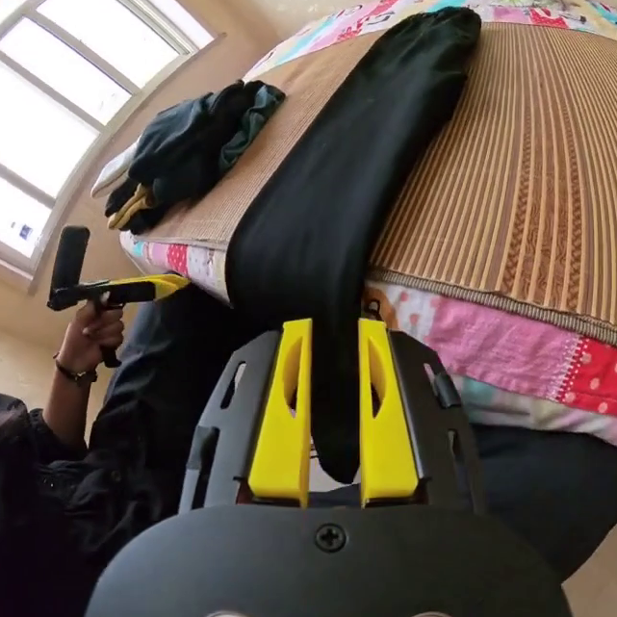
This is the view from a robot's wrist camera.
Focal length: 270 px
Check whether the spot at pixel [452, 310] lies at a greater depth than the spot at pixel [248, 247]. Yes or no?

No.

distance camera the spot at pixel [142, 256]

Close to 69.0 centimetres.

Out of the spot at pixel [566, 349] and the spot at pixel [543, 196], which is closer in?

The spot at pixel [566, 349], I think.

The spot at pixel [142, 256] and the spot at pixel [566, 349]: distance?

Approximately 87.8 centimetres.

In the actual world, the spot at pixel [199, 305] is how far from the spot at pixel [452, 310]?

About 42.2 centimetres apart.

